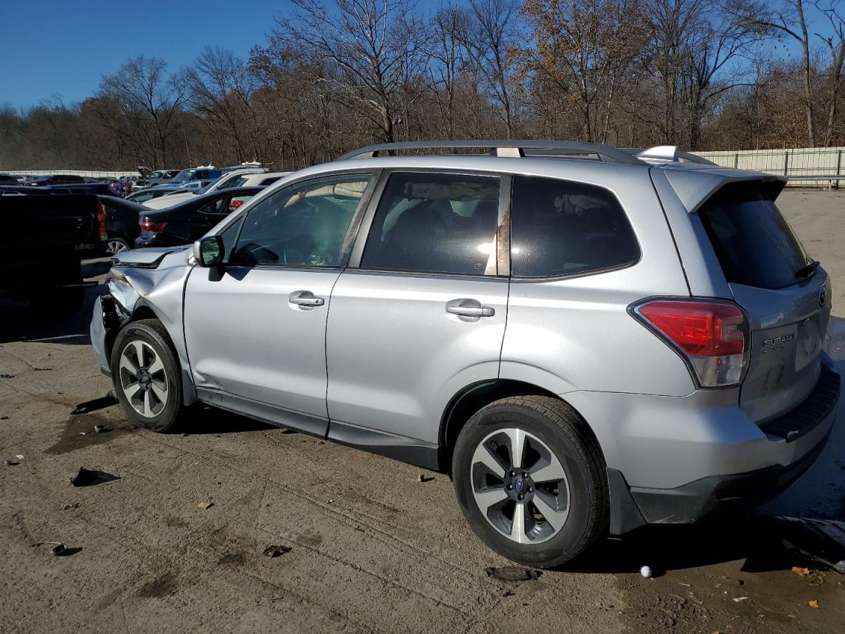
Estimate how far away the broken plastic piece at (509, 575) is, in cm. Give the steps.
Edge pixels: (485, 572), (541, 572)
Actual span ≈ 25.5 cm
Apparent span = 541 - 485 = 56 px
Focal length ≈ 750 px
Distance from the camera = focal length * actual span / apparent span = 750 * 25.5 / 56 = 341.5 cm
